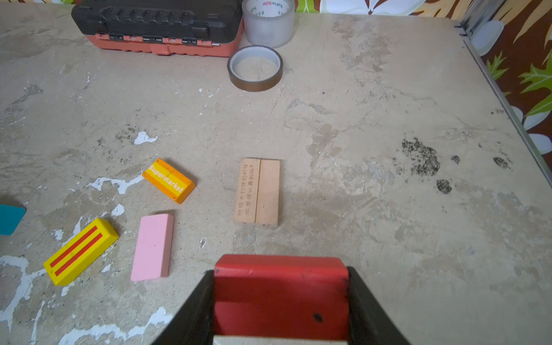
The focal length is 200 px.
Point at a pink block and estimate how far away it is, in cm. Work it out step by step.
Location: (152, 254)
Edges: (136, 246), (170, 249)
Span in pixels = √((170 - 136)² + (249 - 246)²) = 34 px
Physical span ≈ 3.4 cm
Depth = focal length · physical span / span in pixels = 200 · 3.4 / 34 = 20.0 cm
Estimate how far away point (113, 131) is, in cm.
28.1
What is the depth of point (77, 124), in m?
0.285
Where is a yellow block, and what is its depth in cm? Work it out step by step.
Location: (73, 258)
Edges: (70, 240), (90, 263)
Span in pixels = √((90 - 70)² + (263 - 240)²) = 30 px
Physical span ≈ 3.1 cm
Depth = focal length · physical span / span in pixels = 200 · 3.1 / 30 = 20.7 cm
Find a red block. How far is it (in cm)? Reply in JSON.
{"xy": [279, 296], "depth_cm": 8.4}
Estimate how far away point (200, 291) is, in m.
0.082
